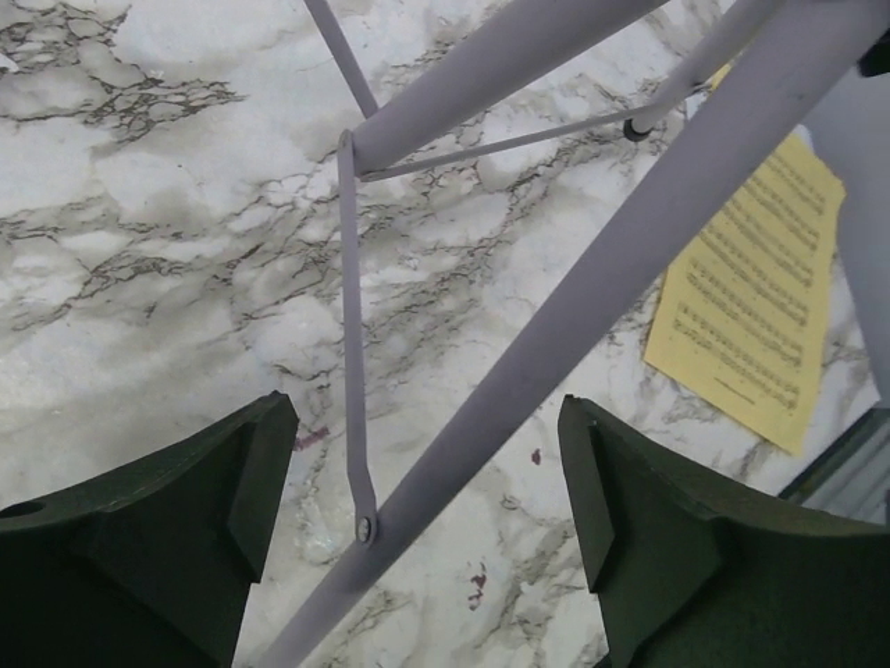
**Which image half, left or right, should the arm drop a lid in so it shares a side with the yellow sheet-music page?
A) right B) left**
A

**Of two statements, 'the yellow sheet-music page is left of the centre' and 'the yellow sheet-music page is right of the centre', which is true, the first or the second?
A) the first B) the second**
B

